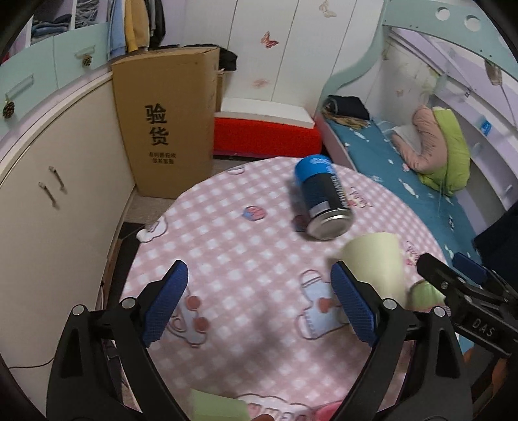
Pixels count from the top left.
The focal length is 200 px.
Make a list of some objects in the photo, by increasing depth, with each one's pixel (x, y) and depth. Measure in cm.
blue and black can: [330, 215], 22.2 cm
cardboard box: [165, 99], 66.7 cm
black folded cloth: [228, 59], 95.5 cm
cardboard box: [221, 84], 98.2 cm
black folded cloth: [338, 105], 117.1 cm

